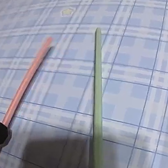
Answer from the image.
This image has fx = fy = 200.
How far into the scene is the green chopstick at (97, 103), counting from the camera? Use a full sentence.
The depth at the green chopstick at (97, 103) is 153 mm.
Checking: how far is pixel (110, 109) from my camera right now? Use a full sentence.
Pixel (110, 109) has a depth from the camera of 149 mm.
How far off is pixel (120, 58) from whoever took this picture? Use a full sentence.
The camera sees pixel (120, 58) at a depth of 172 mm.
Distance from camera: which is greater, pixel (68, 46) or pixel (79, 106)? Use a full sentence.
When pixel (68, 46) and pixel (79, 106) are compared by camera distance, the farther is pixel (68, 46).
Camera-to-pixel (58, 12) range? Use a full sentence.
The range from the camera to pixel (58, 12) is 239 mm.
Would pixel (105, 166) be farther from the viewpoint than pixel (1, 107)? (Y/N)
N
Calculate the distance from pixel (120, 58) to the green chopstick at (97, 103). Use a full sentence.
Taking depth into account, pixel (120, 58) and the green chopstick at (97, 103) are 48 mm apart.
